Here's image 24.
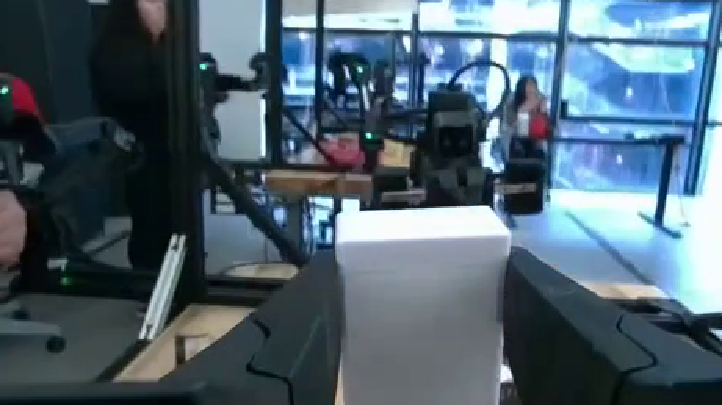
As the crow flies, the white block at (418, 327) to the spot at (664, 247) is 388 cm.
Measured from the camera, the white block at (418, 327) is 11 cm away.
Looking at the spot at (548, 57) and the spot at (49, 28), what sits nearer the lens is the spot at (49, 28).
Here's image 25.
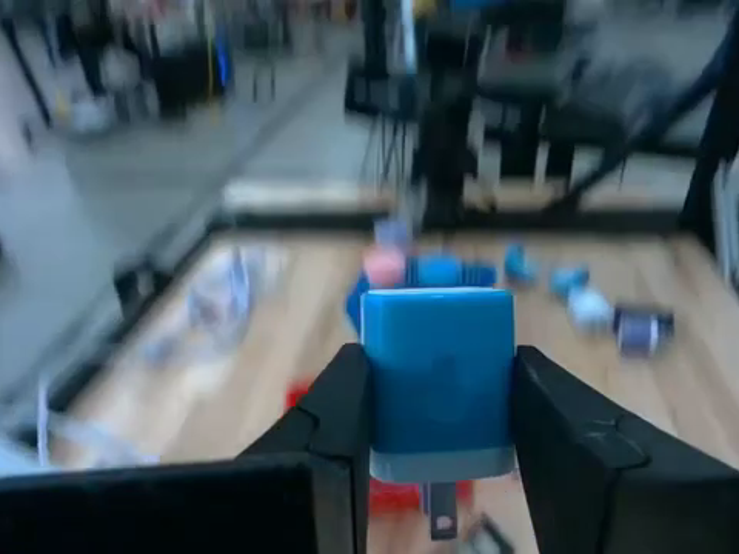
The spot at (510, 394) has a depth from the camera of 9 cm.
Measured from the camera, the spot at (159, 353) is 57 cm away.
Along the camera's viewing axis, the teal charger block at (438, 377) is 9 cm out.
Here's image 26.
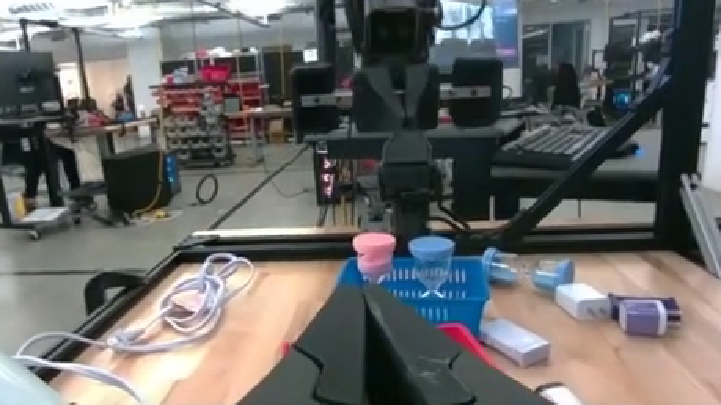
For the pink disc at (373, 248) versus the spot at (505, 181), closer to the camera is the pink disc at (373, 248).
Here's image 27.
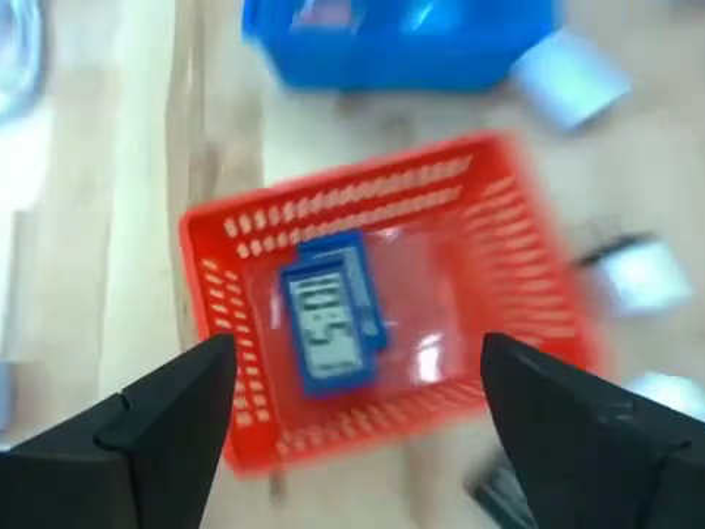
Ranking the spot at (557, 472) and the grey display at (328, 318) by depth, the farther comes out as the grey display at (328, 318).
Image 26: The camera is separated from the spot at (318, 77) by 46 cm.
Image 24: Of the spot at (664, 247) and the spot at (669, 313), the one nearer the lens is the spot at (669, 313).
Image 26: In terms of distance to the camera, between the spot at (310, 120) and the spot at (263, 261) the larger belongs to the spot at (263, 261).
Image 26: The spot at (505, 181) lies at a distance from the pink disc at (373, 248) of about 60 cm.
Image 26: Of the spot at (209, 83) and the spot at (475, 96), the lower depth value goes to the spot at (475, 96).
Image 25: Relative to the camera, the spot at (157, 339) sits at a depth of 59 cm.
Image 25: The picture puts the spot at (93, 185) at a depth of 324 cm.
